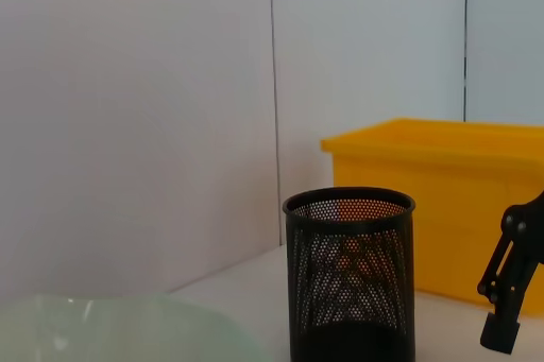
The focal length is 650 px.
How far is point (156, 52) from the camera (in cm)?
50.3
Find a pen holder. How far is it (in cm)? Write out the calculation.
Location: (349, 281)
Edge pixels: (288, 281), (413, 281)
Apparent size = 413 - 288 = 125 px
Actual size ≈ 7.6 cm
Depth = focal length · actual size / apparent size = 650 · 7.6 / 125 = 39.5 cm
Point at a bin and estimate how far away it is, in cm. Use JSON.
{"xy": [468, 196], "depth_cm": 47.1}
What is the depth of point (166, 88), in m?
0.51
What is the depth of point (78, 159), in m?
0.46
